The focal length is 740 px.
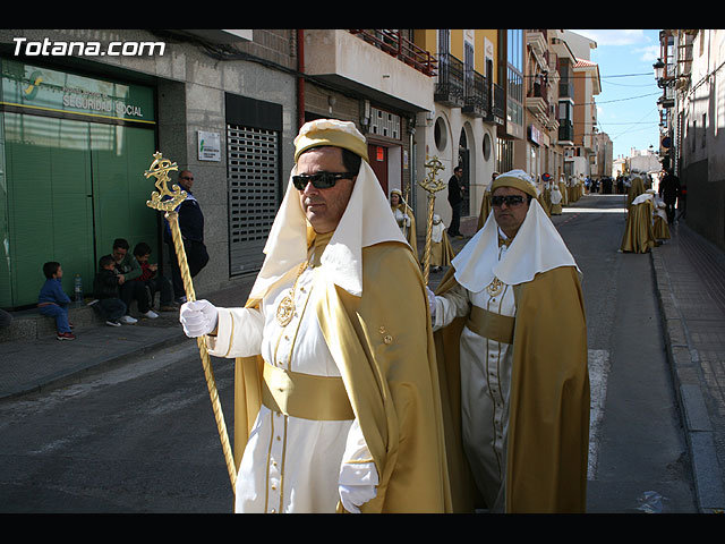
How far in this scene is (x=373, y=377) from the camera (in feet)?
7.97

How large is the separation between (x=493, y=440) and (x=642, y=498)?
4.32ft

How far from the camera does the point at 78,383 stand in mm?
7004

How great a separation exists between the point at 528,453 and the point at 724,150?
53.5 ft

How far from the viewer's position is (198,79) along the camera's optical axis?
11.5 metres

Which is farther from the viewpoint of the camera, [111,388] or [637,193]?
[637,193]

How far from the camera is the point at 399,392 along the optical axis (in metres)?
2.43

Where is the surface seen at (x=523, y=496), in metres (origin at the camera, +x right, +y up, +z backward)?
(0.79, -1.10, -3.61)

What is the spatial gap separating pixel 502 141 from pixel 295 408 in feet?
116

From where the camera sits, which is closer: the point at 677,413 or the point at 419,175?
the point at 677,413

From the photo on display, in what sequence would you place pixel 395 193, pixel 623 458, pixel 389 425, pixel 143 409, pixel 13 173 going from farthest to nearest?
1. pixel 395 193
2. pixel 13 173
3. pixel 143 409
4. pixel 623 458
5. pixel 389 425

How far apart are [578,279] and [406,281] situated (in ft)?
5.10

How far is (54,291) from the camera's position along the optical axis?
8.51 m

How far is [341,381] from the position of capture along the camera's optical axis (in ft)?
8.28

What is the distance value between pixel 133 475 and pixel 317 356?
276cm

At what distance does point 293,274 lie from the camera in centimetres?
278

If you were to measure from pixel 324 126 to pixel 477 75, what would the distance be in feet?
87.3

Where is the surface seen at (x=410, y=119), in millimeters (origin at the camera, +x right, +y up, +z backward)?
(1456, 4608, -22234)

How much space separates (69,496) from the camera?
14.4ft

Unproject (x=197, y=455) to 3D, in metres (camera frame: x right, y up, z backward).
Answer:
(-1.14, -1.27, -5.09)

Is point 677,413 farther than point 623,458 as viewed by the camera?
Yes

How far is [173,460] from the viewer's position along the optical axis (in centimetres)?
498

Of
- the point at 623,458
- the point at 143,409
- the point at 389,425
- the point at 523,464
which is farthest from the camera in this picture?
the point at 143,409
